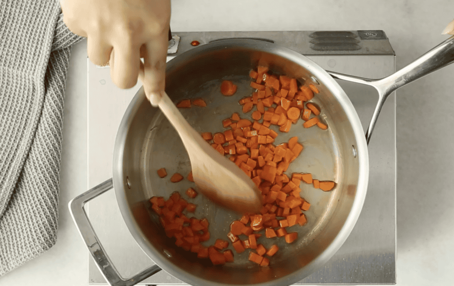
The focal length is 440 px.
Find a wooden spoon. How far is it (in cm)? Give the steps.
Pixel: (213, 167)
Edges: (159, 101), (252, 212)
Size in the image = sqrt((252 - 159)^2 + (212 - 101)^2) = 145 px
Real size ≈ 15.5 cm
Depth = focal length * real size / size in the image = 440 * 15.5 / 145 = 47.0 cm
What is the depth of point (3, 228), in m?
0.55
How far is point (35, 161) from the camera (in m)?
0.55
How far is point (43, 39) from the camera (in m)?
0.54
